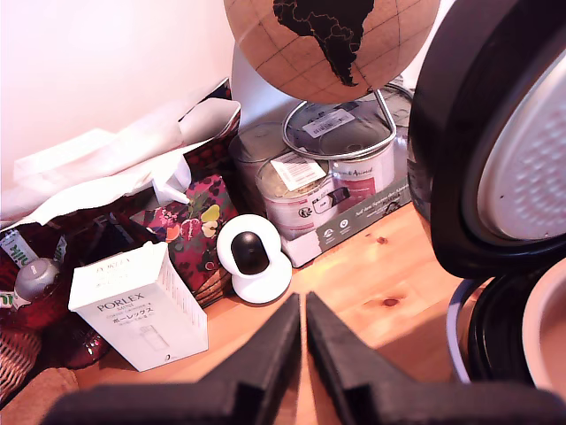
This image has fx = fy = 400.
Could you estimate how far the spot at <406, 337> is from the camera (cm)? 45.6
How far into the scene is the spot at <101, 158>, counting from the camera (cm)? 45.5
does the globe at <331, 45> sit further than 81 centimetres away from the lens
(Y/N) N
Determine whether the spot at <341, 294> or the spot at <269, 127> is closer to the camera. spot at <341, 294>
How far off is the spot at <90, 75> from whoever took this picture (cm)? 52.2
